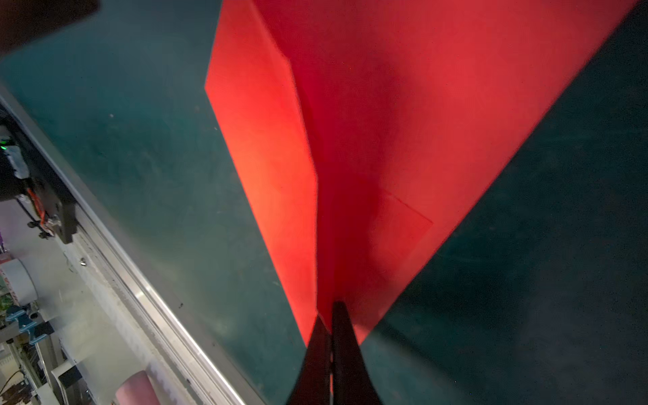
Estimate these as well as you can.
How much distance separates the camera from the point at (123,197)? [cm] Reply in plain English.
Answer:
The camera is 18.3 cm from the point at (123,197).
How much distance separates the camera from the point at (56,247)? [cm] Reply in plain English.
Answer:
The camera is 31.0 cm from the point at (56,247).
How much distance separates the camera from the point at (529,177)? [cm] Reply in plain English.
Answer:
The camera is 6.0 cm from the point at (529,177).
